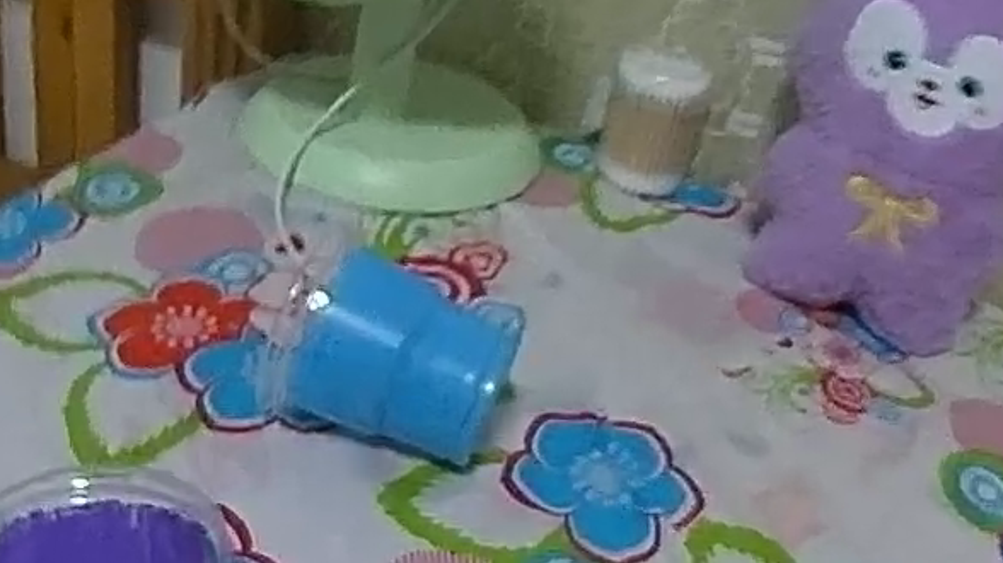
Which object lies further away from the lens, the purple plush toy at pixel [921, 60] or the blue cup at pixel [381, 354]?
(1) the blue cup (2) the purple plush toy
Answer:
(2) the purple plush toy
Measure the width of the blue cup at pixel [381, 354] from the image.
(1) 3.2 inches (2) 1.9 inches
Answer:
(1) 3.2 inches
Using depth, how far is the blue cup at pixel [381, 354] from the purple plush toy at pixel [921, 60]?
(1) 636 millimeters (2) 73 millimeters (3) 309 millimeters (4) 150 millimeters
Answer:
(3) 309 millimeters
